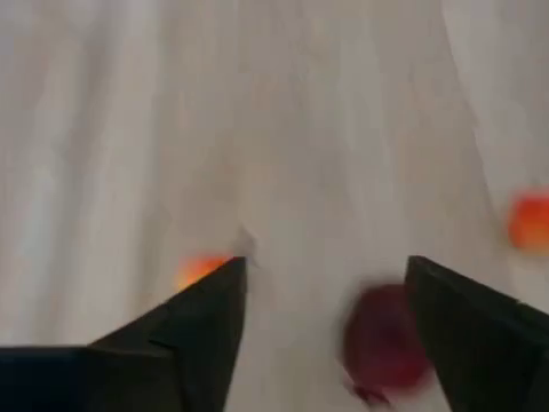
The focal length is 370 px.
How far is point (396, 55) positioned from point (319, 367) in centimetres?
19.0

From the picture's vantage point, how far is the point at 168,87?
0.249 metres

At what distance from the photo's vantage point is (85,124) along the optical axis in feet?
0.814

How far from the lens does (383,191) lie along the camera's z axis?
200 mm

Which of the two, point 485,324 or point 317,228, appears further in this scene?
point 317,228

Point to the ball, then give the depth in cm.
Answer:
(384, 339), 17.3 cm

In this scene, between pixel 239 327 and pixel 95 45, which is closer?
pixel 239 327

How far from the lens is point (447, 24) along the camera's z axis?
0.768 ft

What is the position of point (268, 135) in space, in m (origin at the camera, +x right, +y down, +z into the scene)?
(-0.004, -0.042, 0.224)

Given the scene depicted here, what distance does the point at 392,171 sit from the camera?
20.4 centimetres

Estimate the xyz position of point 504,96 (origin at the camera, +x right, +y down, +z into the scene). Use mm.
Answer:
(135, -64, 210)

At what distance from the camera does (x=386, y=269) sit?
185 mm

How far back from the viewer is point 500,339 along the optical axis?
64 millimetres

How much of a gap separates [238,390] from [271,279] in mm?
55

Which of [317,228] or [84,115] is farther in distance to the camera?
[84,115]

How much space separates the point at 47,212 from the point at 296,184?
0.497 ft

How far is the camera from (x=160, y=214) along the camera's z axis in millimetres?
216
